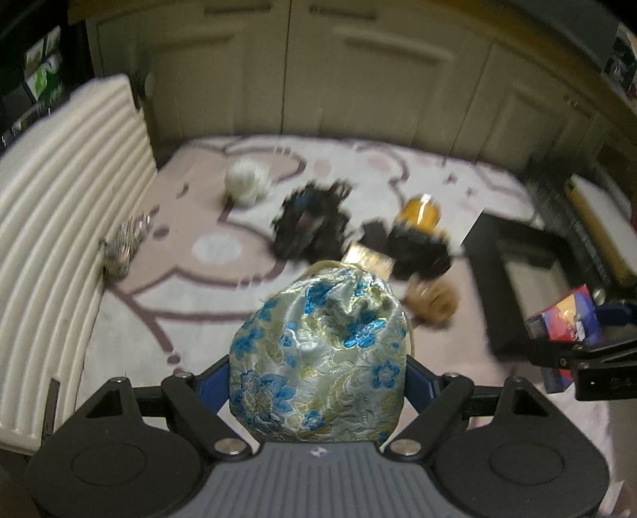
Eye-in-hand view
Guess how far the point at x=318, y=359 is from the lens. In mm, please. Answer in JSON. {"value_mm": 110}
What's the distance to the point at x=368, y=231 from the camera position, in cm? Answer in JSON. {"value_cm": 34.9}
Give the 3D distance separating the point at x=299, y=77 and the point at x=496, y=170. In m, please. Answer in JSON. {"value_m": 0.432}
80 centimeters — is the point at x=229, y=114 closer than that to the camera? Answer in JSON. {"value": true}
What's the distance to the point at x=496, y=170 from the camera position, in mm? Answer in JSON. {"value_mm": 506}
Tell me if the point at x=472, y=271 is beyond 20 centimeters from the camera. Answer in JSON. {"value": true}
